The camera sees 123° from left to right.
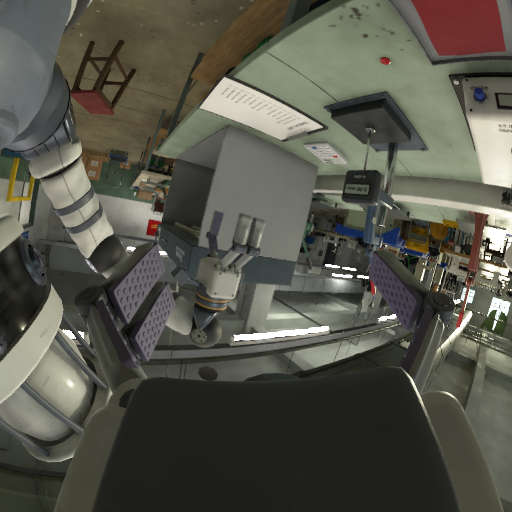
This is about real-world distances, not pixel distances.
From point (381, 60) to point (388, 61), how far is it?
0.038 ft

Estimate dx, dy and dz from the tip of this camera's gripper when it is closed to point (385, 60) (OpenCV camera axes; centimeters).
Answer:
(19.8, -31.7, 11.4)

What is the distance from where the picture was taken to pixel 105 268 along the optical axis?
0.416m

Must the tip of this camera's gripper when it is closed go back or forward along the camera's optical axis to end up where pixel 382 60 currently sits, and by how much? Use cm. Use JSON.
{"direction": "forward", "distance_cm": 11.7}

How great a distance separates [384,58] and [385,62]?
0.011 meters

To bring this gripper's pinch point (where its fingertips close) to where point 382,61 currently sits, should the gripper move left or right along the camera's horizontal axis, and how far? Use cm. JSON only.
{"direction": "right", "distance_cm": 19.5}

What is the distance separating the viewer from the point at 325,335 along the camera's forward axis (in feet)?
7.929

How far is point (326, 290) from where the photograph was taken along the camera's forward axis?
9408mm

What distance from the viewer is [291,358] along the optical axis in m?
4.059

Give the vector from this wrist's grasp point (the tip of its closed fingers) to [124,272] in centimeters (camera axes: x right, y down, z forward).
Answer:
(-6.6, -0.1, -3.7)

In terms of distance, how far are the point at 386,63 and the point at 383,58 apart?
1.3 cm

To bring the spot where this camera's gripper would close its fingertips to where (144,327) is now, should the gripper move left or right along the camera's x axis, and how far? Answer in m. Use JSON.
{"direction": "left", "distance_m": 0.062}

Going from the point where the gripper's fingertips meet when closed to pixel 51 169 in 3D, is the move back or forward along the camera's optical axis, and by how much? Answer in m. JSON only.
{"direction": "forward", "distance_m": 0.120}

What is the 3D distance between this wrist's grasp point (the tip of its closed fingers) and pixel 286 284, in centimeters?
87.9

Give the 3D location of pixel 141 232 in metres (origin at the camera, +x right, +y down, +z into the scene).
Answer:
(-3.660, -0.751, 6.995)

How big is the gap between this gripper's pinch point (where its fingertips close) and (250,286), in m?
5.379

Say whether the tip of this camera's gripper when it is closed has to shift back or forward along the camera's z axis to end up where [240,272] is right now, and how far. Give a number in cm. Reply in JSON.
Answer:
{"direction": "forward", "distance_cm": 28.3}

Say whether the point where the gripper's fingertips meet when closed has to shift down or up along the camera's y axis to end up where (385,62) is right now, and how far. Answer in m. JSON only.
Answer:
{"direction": "up", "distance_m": 0.317}

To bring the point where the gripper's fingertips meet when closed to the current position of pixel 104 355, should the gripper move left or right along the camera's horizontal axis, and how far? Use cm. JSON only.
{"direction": "left", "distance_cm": 5.2}

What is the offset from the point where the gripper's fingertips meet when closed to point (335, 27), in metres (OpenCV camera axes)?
(0.108, -0.338, 0.084)
